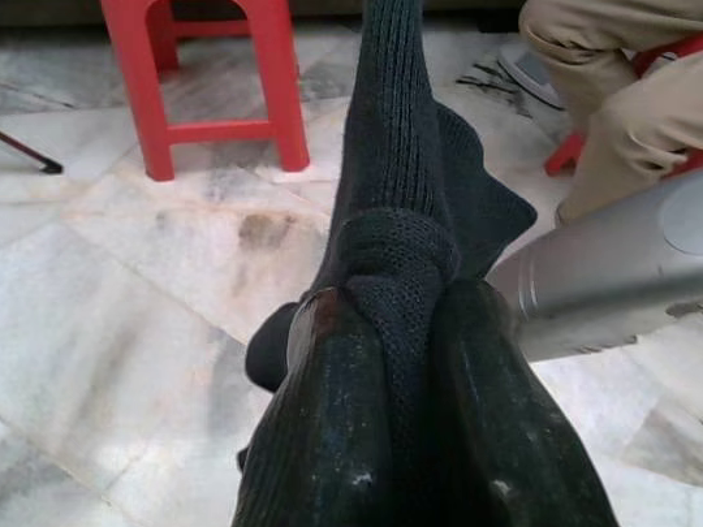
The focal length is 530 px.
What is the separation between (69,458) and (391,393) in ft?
2.992

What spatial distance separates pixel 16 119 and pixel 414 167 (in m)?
1.311

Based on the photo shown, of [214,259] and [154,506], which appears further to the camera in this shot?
[214,259]

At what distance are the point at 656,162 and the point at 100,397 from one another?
0.886m

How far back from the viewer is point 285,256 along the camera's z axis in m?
1.014

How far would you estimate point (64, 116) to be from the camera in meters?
1.154

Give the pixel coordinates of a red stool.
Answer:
(197,60)

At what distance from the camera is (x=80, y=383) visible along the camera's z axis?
871 millimetres

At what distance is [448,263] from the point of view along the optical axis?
0.090m

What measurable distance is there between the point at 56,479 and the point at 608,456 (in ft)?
2.921

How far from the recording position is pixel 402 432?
0.069 meters

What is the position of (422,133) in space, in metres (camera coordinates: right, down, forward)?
(0.014, -0.025, 0.103)

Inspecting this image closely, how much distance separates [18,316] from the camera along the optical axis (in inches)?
36.37

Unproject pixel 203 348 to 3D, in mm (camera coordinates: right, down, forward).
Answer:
(-256, 147, 912)

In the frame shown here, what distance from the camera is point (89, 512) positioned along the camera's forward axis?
77.7 centimetres

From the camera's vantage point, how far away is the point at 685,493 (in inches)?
33.38

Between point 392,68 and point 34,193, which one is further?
point 34,193

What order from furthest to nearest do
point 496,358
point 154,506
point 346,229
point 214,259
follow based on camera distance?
point 214,259, point 154,506, point 346,229, point 496,358
